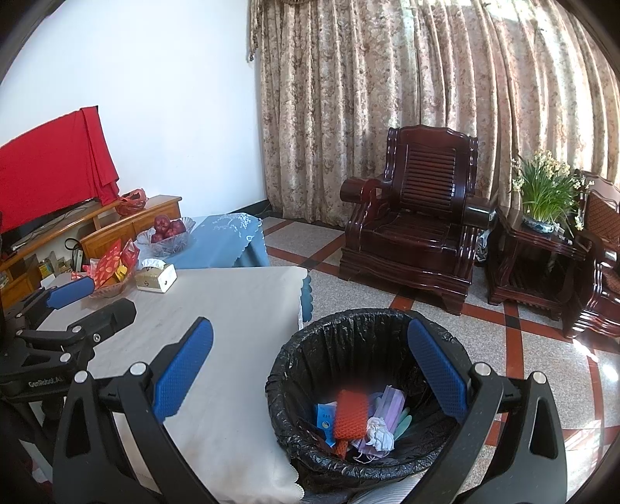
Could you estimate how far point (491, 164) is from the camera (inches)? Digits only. 50.1
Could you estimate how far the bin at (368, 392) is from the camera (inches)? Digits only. 18.3
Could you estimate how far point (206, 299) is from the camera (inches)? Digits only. 22.2
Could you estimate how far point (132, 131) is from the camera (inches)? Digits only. 51.8
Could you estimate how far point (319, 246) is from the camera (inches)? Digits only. 77.1
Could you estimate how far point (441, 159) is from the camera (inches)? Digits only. 55.4
